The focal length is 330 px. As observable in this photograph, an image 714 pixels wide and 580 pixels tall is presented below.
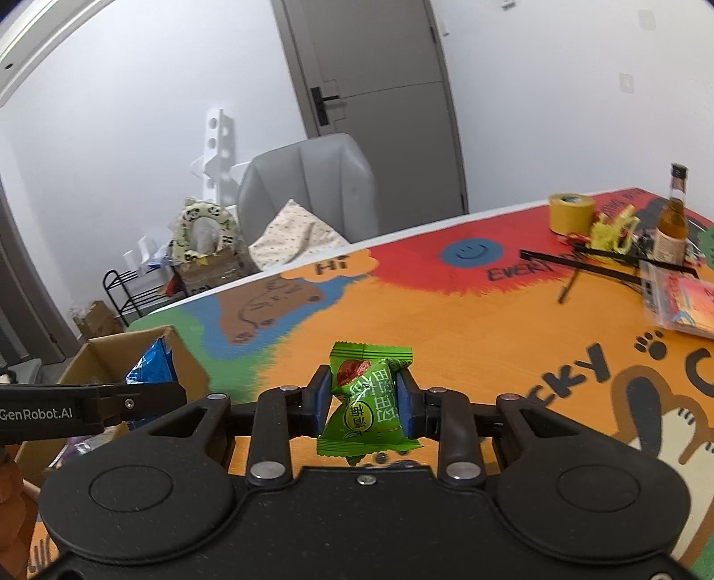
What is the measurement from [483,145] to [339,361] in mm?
1720

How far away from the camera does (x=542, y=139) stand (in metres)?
1.010

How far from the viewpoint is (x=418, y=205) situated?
2037 mm

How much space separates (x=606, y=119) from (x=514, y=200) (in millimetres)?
759

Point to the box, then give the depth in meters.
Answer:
[179,357], 0.282 meters

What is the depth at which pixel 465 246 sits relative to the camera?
19.58 inches

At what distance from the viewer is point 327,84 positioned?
5.244 feet

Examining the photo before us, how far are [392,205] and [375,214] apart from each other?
3.531 feet

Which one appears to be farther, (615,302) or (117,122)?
(117,122)

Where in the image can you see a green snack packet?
(368, 395)

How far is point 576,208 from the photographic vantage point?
16.67 inches

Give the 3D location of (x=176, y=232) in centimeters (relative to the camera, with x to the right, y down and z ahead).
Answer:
(-102.0, -33.8, 157.0)

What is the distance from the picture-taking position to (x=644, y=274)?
0.300m

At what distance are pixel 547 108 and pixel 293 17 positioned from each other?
144.6cm

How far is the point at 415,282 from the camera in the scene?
0.446 m

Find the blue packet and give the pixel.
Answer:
(150, 368)

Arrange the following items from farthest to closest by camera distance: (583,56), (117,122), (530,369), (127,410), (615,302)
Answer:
(117,122) > (583,56) > (615,302) > (530,369) > (127,410)

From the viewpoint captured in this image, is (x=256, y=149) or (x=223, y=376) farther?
(x=256, y=149)

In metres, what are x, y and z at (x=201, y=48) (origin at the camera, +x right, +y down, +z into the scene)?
(-0.939, -1.413, 1.349)

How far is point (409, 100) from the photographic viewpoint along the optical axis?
1695mm
